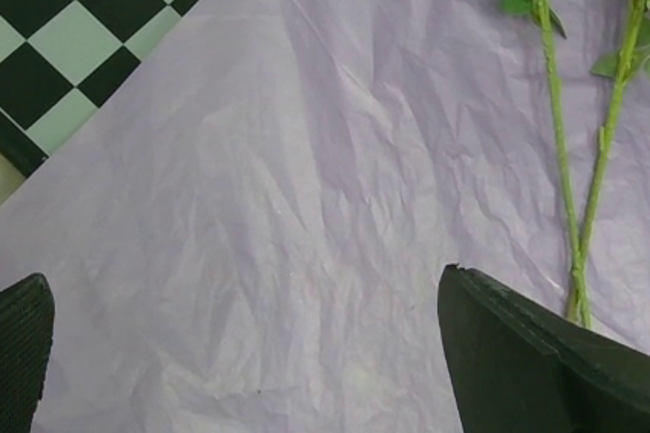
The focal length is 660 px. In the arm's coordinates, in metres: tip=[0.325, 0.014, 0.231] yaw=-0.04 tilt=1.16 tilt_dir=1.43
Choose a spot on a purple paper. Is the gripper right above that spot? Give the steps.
Purple paper: at (312, 161)
Going straight down, the gripper lands at: (165, 344)
Offset right in the picture ≈ 0.075 m
Offset up in the picture ≈ 0.100 m
Picture right, in the arm's axes = (cos(yaw), sin(yaw)) = (cos(-0.04), sin(-0.04)) = (0.999, -0.040)
Picture up, in the arm's axes = (-sin(yaw), cos(yaw)) = (0.040, 0.999)
Move = offset right × picture right + offset up × picture up = 0.075 × (0.999, -0.040) + 0.100 × (0.040, 0.999) = (0.079, 0.097) m
New position = tip + move = (0.325, 0.014) + (0.079, 0.097) = (0.404, 0.111) m
Distance to move = √(0.079² + 0.097²) = 0.125 m
Lined up (within 0.02 m)? 0.125 ≥ 0.02, so no
